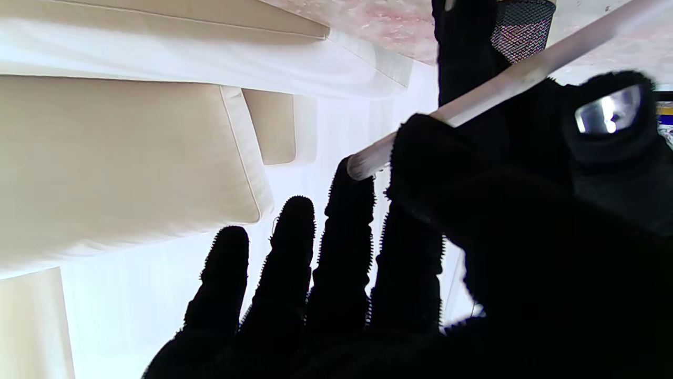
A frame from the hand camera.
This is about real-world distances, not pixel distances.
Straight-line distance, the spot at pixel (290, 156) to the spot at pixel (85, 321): 35.9 centimetres.
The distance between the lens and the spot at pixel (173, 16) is 36.8 centimetres.
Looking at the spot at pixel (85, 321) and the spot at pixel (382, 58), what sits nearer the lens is the spot at pixel (85, 321).
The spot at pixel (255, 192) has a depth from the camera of 47.5 centimetres.
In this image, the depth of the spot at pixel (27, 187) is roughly 30.2 centimetres.
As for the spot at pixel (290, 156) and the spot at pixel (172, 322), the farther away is the spot at pixel (290, 156).
